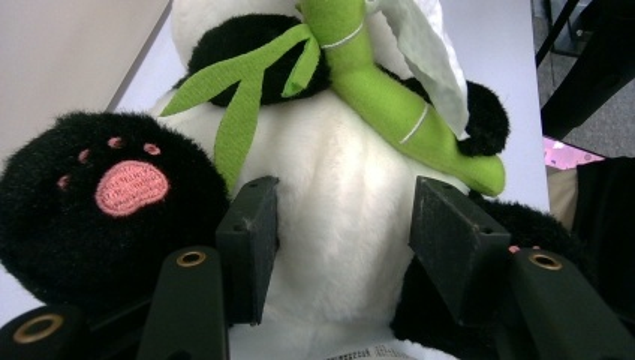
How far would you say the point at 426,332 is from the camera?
97 mm

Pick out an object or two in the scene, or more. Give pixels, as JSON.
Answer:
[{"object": "green bamboo sprig", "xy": [375, 96]}]

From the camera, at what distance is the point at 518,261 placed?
6.4 centimetres

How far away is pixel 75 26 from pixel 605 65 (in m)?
0.494

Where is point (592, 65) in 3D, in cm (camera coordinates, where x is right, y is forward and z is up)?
(31.6, 37.1, 13.2)

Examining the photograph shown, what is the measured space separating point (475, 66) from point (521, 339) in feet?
0.764

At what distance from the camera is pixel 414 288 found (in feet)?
0.329

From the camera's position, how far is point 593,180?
337mm

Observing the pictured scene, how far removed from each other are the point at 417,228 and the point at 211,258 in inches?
2.38

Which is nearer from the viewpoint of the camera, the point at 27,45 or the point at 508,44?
the point at 27,45

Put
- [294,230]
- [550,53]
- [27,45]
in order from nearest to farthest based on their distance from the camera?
1. [294,230]
2. [27,45]
3. [550,53]

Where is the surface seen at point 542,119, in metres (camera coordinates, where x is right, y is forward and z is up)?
(0.330, 0.473, 0.090)

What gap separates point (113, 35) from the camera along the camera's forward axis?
19.7 centimetres

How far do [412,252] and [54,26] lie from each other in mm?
213

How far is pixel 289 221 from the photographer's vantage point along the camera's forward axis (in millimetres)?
102

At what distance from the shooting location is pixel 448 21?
0.260 metres

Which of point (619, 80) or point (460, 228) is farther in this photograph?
point (619, 80)

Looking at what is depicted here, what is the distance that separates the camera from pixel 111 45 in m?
0.199
